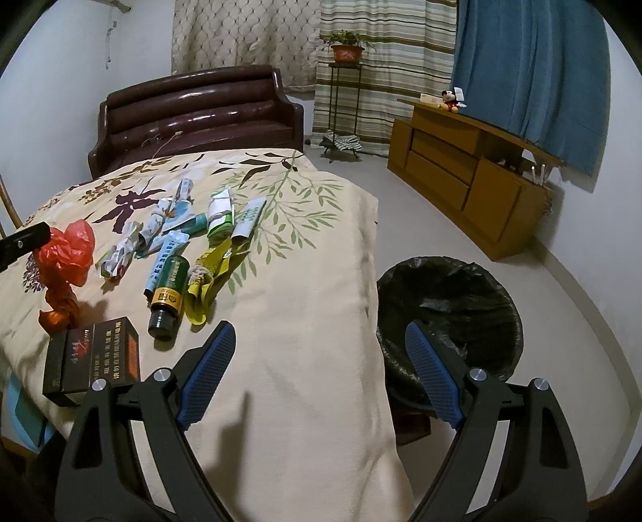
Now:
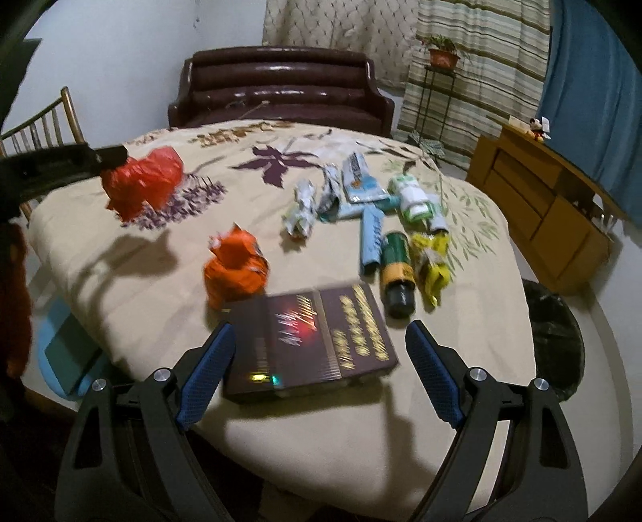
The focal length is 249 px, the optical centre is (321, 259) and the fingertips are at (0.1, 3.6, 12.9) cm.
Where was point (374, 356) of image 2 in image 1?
[112, 375]
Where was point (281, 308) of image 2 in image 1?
[74, 338]
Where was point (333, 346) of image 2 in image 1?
[92, 366]
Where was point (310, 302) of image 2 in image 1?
[89, 333]
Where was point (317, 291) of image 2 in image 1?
[94, 325]
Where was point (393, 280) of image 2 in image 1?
[152, 306]
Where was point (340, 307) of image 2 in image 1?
[104, 338]
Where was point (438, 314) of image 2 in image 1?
[203, 332]
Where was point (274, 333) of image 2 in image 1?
[68, 355]
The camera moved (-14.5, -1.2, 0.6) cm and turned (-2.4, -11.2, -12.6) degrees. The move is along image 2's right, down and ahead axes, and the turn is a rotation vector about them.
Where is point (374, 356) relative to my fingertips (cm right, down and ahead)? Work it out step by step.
In image 1: (112, 375)
Lens distortion: too large to triangulate
Depth ≈ 11.8 cm
Right of the camera ≈ 2.7 cm
Down from the camera ≈ 5.0 cm
Offset = (right, down, depth) − fingertips = (2.7, 5.0, 11.8) − (0.1, 3.6, 12.9) = (2.6, 1.4, -1.1) cm
Between the fingers? maybe
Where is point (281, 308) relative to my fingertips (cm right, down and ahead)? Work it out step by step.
In image 1: (74, 338)
Lens distortion: too large to triangulate
Depth ≈ 13.4 cm
Right of the camera = (x − centre x) × depth / focal length = (281 − 321) × 13.4 / 249 = -2.2 cm
Down from the camera = (y − centre y) × depth / focal length = (308 − 259) × 13.4 / 249 = 2.6 cm
Offset = (right, down, depth) − fingertips = (-2.2, 2.6, 13.4) − (0.1, 3.6, 12.9) = (-2.3, -1.0, 0.5) cm
Between the fingers? maybe
